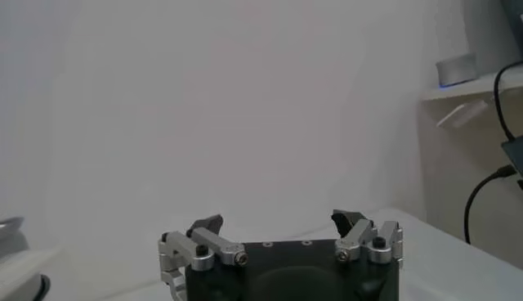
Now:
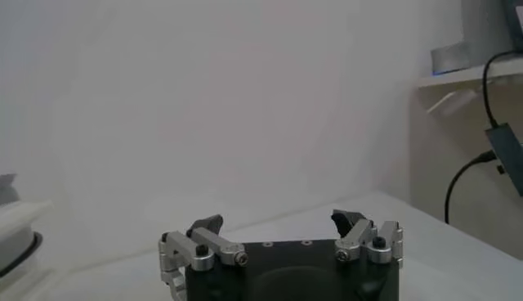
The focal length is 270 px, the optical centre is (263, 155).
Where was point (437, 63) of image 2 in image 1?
[444, 75]
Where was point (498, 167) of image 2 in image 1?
[519, 181]
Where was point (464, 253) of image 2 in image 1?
[492, 279]
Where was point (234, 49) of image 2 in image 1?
[238, 74]
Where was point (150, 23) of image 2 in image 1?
[154, 54]
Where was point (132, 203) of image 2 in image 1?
[142, 233]
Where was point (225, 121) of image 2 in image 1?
[231, 146]
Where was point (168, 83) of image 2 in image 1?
[174, 112]
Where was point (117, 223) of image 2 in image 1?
[127, 254]
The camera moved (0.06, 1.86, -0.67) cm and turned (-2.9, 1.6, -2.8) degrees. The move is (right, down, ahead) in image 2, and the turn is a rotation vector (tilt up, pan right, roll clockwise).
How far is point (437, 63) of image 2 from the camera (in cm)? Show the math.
In image 1: (444, 75)
Lens distortion: small
Without the rotation = (444, 75) rotated by (2.9, -1.6, 2.8) degrees = (440, 70)
Parallax in y = 70 - 63 = 7 px, too small to triangulate
Estimated depth ≈ 49.0 cm
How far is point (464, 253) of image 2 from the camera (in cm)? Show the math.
In image 1: (492, 279)
Lens distortion: small
Without the rotation = (492, 279) rotated by (2.9, -1.6, 2.8) degrees = (469, 271)
Parallax in y = 271 - 253 = 18 px
Pixels from centre = 271 - 155 = 116 px
Depth = (focal length · move down - pixels from centre · move ahead) / parallax = (270 · 1.86 - 116 · (-0.67)) / 18 = (502.2 - (-77.72)) / 18 = 579.92 / 18 = 32.2 cm
